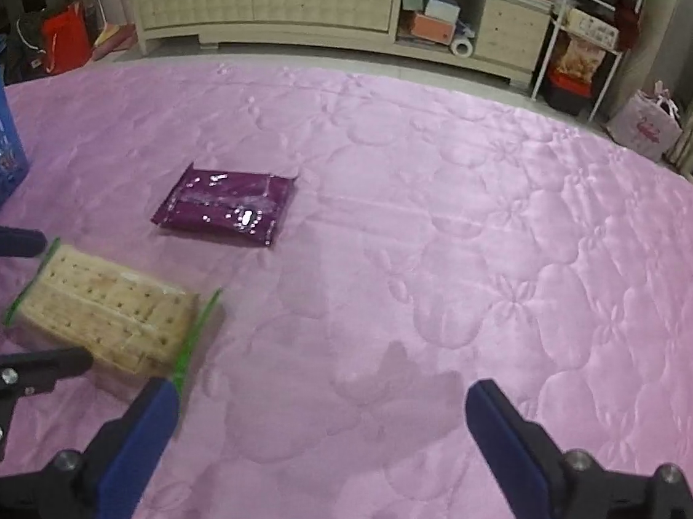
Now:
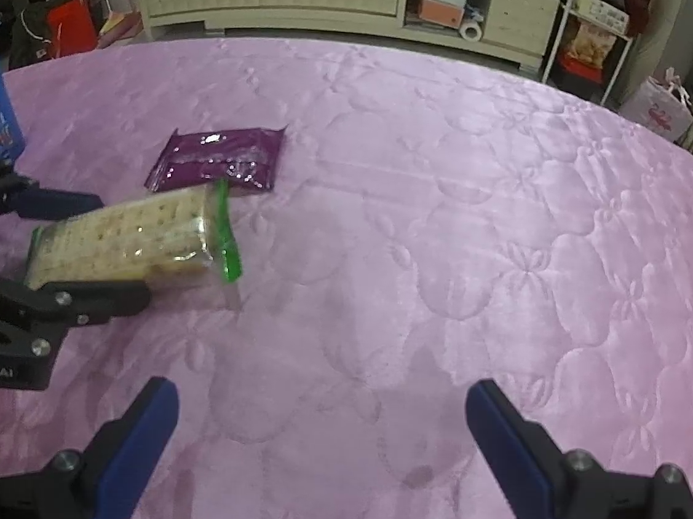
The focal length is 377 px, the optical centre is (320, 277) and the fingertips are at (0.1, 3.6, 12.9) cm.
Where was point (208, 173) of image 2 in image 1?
[215, 218]
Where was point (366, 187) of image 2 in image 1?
[366, 223]
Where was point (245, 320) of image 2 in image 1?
[257, 352]
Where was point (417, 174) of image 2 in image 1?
[413, 209]
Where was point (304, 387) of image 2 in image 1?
[313, 413]
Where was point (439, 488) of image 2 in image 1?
[435, 500]
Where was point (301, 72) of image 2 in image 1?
[301, 102]
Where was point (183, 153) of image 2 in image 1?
[194, 190]
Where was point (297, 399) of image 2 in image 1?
[308, 424]
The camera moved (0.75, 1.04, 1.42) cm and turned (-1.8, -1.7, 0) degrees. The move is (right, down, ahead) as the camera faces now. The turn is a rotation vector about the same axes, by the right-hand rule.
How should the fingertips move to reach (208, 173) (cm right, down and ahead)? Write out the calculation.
In image 1: (215, 218)
Lens distortion: too large to triangulate
Estimated depth: about 19.2 cm
Right of the camera: about -6.0 cm
Down from the camera: about -5.6 cm
Offset = (right, down, depth) - fingertips = (-6.0, -5.6, 19.2) - (0.1, 3.6, 12.9) = (-6.1, -9.2, 6.3) cm
Between the fingers? no
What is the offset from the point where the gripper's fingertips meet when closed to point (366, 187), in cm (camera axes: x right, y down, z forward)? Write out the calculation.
In image 1: (366, 223)
Lens distortion: small
Without the rotation = (366, 223) rotated by (1.8, 1.7, 0) degrees = (378, 211)
Parallax in y = 211 - 187 = 24 px
Pixels from centre = 211 - 277 = -66 px
Depth = (focal length * move down - pixels from centre * move ahead) / parallax = (377 * 1.04 - (-66) * 1.42) / 24 = (392.08 - (-93.72)) / 24 = 485.8 / 24 = 20.2 cm
Right of the camera: about 2.5 cm
Down from the camera: about -5.0 cm
Offset = (right, down, depth) - fingertips = (2.5, -5.0, 20.2) - (0.1, 3.6, 12.9) = (2.4, -8.6, 7.3) cm
Between the fingers? no
